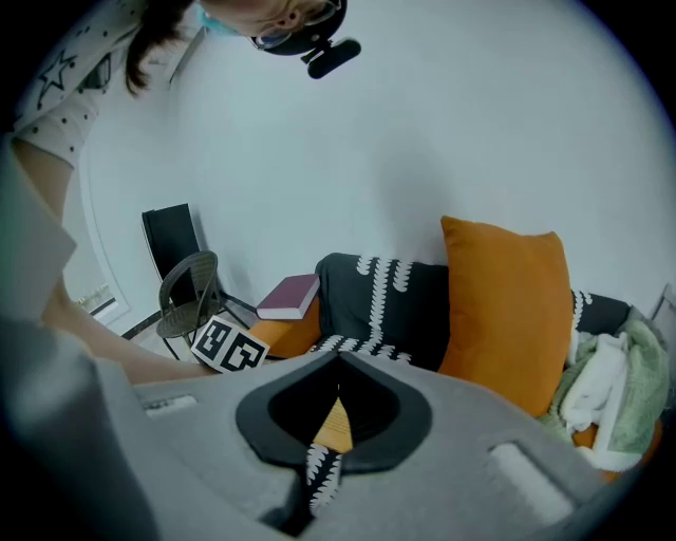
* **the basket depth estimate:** not in the image
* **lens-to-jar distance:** can't see any jar
* **distance camera to the point at (268,166):** 582 mm
* **maroon book position in the image:** (288,297)
* **the point at (247,259) distance from lens:** 897 mm
